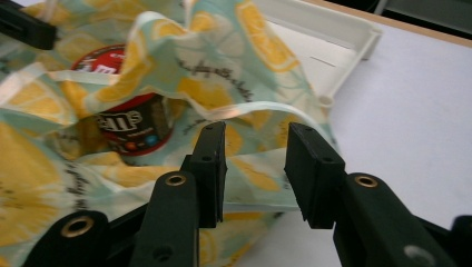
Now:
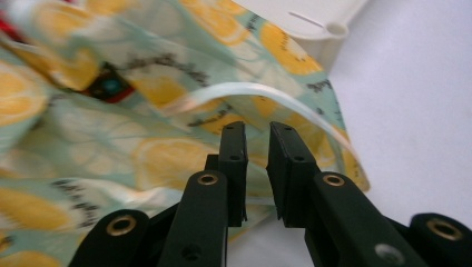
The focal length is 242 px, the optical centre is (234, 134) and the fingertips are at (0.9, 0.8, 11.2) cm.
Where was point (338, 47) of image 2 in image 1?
[327, 113]
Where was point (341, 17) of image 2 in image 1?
[328, 90]
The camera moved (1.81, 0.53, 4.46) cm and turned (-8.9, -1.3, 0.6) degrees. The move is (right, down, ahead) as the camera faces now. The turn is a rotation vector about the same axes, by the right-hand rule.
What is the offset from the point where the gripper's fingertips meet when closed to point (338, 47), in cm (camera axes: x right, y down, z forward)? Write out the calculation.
Match in image 1: (327, 113)
Lens distortion: small
Without the rotation = (327, 113) rotated by (8.9, 1.3, -0.6) degrees = (336, 73)
Disparity in y = 73 - 47 = 26 px
Pixels from centre = 73 - 134 = -61 px
Depth = (focal length * move down - pixels from centre * move ahead) / disparity = (242 * 0.53 - (-61) * 4.46) / 26 = (128.26 - (-272.06)) / 26 = 400.32 / 26 = 15.4 cm
Right of the camera = (x - centre x) * depth / focal length = (338 - 234) * 15.4 / 242 = 6.6 cm
Down from the camera = (y - centre y) * depth / focal length = (47 - 134) * 15.4 / 242 = -5.5 cm
Offset = (right, down, depth) - fingertips = (6.6, -5.5, 15.4) - (0.9, 0.8, 11.2) = (5.7, -6.3, 4.2) cm
Between the fingers? no
